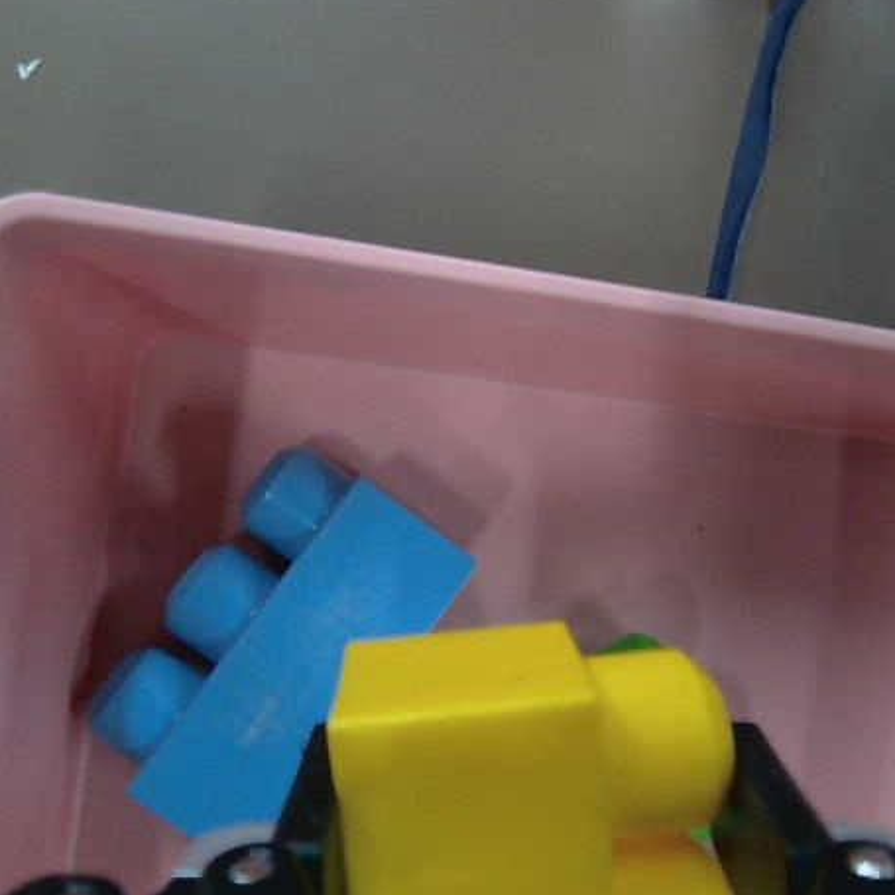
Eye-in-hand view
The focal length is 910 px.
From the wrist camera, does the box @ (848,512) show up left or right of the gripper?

Should be right.

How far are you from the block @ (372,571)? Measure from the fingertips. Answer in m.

0.078 m away.

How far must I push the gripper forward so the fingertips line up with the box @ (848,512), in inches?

4.9 in from the fingertips.

